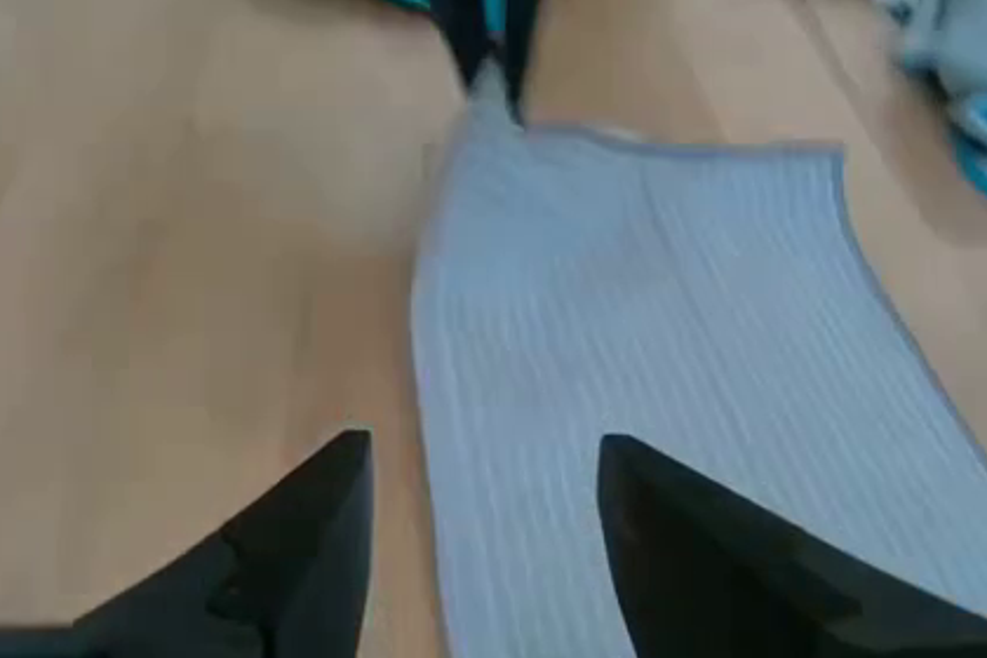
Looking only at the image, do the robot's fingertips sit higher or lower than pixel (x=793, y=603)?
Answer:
Higher
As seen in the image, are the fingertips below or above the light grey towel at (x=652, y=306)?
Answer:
Below
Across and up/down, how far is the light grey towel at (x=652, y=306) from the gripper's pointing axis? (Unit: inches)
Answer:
2.7 in right; 1.2 in down
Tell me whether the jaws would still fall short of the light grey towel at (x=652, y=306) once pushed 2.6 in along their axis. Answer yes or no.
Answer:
Yes
